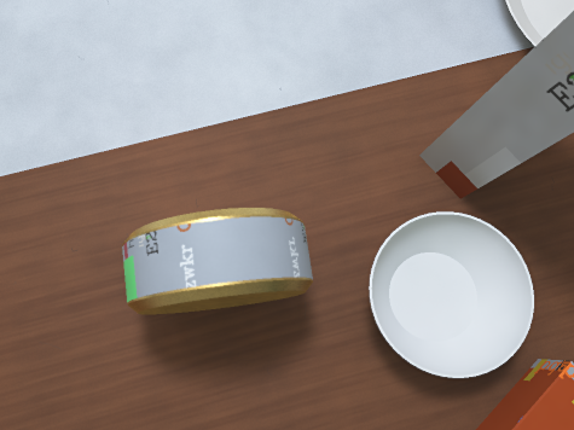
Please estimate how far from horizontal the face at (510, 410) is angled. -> 90 degrees
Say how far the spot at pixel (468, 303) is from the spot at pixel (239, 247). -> 0.149 m
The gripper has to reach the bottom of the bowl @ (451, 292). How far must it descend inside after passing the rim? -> 0.024 m
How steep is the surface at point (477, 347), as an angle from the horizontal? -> 51 degrees
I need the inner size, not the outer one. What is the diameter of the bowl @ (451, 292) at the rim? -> 0.079 m
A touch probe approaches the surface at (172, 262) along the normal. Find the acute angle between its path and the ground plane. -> 66 degrees
